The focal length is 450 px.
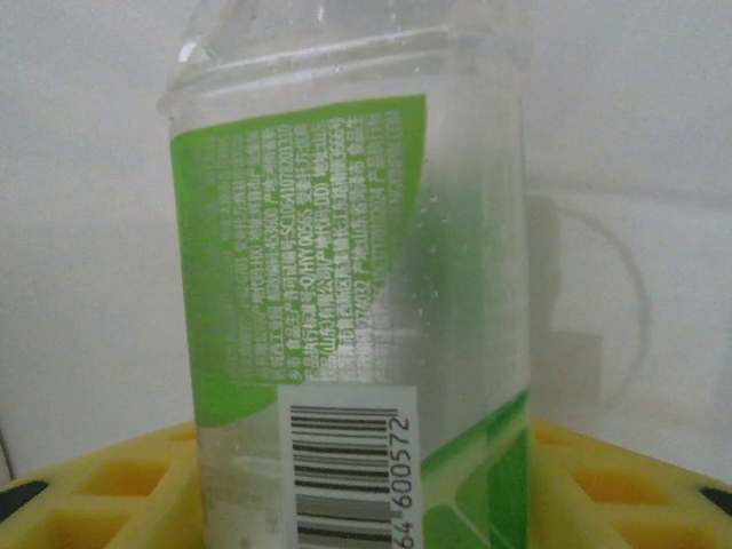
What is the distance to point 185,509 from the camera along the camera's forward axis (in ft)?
0.208

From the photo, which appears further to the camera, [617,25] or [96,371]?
[96,371]

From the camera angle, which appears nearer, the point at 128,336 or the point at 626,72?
the point at 626,72

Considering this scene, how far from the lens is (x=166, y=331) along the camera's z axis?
13.0 cm

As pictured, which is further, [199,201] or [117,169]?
[117,169]

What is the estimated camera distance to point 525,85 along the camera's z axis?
0.100 meters

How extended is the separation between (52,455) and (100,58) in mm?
125

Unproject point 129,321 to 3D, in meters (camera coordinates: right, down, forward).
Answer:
(-0.070, 0.014, 0.133)

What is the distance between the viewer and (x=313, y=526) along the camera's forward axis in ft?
0.186

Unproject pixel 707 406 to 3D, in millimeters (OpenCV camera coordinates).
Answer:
(73, 28, 95)

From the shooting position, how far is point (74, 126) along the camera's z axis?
5.22 inches

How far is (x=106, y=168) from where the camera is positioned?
131 millimetres

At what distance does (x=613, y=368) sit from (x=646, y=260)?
0.98 inches

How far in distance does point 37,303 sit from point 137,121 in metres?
0.068

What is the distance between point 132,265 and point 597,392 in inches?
5.03

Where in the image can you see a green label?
(343, 286)

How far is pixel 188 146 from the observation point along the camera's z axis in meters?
0.062

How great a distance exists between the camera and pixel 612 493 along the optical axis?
0.232 ft
